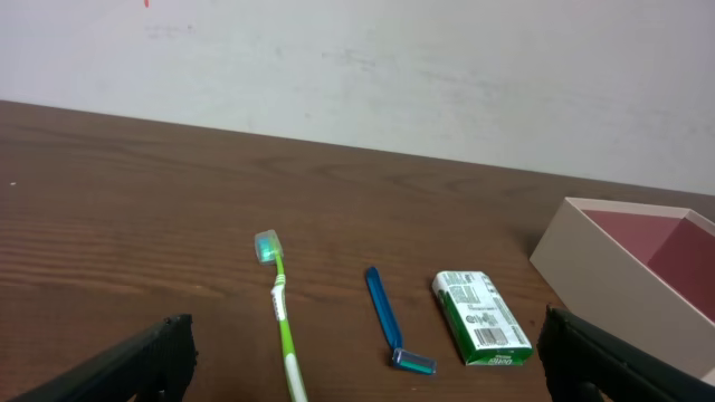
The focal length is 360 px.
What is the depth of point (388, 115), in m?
0.599
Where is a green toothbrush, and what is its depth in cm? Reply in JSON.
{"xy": [269, 250], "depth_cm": 34.5}
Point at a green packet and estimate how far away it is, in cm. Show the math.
Position in the image: (489, 336)
Opposite edges: (456, 271), (503, 364)
Size in pixels = √((503 − 456)² + (364 − 271)²) = 104 px
Real size ≈ 8.7 cm
Distance = focal length × real size ÷ size in pixels = 360 × 8.7 ÷ 104 = 30.1 cm
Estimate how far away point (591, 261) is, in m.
0.350
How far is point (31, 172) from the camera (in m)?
0.391
